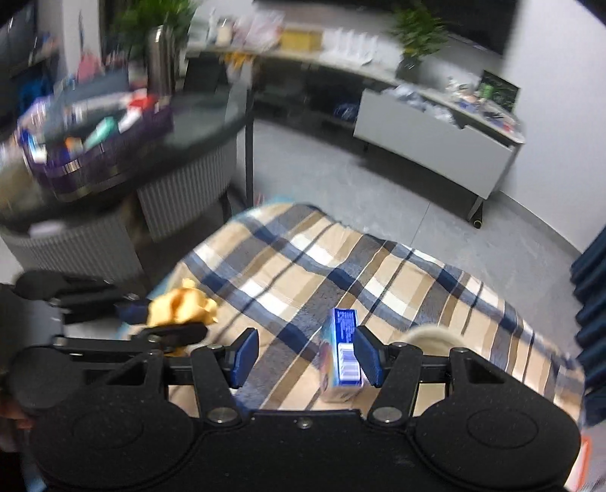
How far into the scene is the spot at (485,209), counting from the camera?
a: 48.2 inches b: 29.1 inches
a
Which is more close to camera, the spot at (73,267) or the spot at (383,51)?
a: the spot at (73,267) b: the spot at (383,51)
a
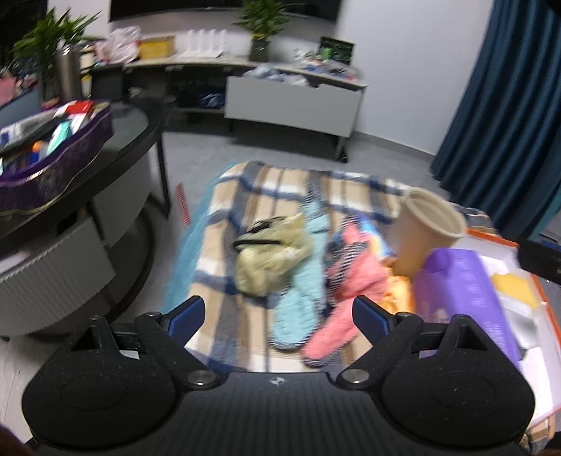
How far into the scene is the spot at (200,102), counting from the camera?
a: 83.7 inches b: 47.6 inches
b
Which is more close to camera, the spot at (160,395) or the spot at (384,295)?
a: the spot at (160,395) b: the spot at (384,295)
a
